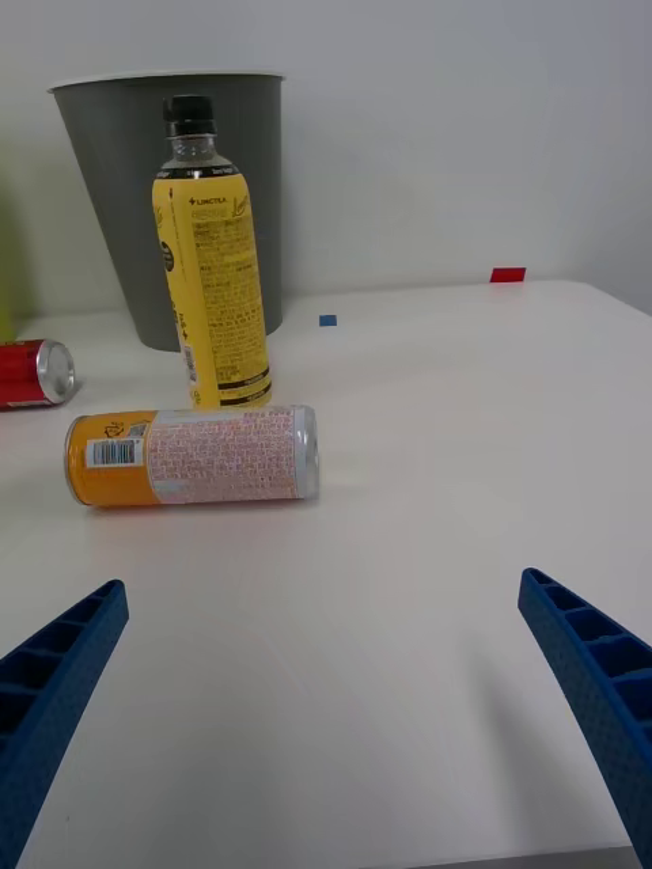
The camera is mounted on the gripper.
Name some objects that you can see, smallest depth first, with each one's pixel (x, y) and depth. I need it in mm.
orange beverage can: [125, 458], 277 mm
yellow plastic bottle: [205, 228], 331 mm
red soda can: [35, 372], 404 mm
gray trash bin: [116, 128], 414 mm
blue tape piece: [329, 319], 586 mm
red tape piece: [499, 274], 681 mm

